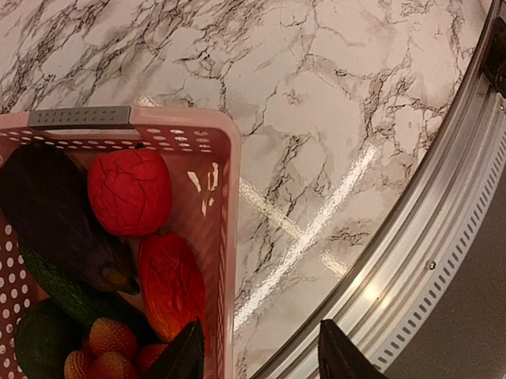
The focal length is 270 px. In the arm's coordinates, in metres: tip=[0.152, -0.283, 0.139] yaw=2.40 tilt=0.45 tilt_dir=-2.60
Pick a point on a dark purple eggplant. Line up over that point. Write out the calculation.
Dark purple eggplant: pixel (44, 203)
Where the gripper would land: (239, 257)
Error right in the image ~ -0.139 m
Error up in the image ~ 0.050 m
Image right, in the arm's axes = (cos(yaw), sin(yaw)) = (cos(2.40), sin(2.40)) = (-0.737, 0.675)
Image up, in the arm's axes = (-sin(yaw), cos(yaw)) = (-0.675, -0.737)
Move = error right * image right + error up * image up = -0.139 * (-0.737, 0.675) + 0.050 * (-0.675, -0.737) = (0.069, -0.131) m
Target = tip + move = (0.152, -0.283) + (0.069, -0.131) = (0.221, -0.414) m
Length of the move = sqrt(0.069**2 + (-0.131)**2) = 0.148 m
Lined up to begin with (within 0.02 m)? 0.148 >= 0.02, so no
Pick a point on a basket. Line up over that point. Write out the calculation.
Basket: pixel (198, 141)
Where the gripper would land: (239, 257)
Error right in the image ~ -0.029 m
Error up in the image ~ 0.090 m
Image right, in the arm's axes = (cos(yaw), sin(yaw)) = (cos(2.40), sin(2.40)) = (-0.737, 0.675)
Image up, in the arm's axes = (-sin(yaw), cos(yaw)) = (-0.675, -0.737)
Move = error right * image right + error up * image up = -0.029 * (-0.737, 0.675) + 0.090 * (-0.675, -0.737) = (-0.039, -0.086) m
Target = tip + move = (0.152, -0.283) + (-0.039, -0.086) = (0.113, -0.369) m
Length of the move = sqrt((-0.039)**2 + (-0.086)**2) = 0.094 m
Lined up to begin with (within 0.02 m)? 0.094 >= 0.02, so no
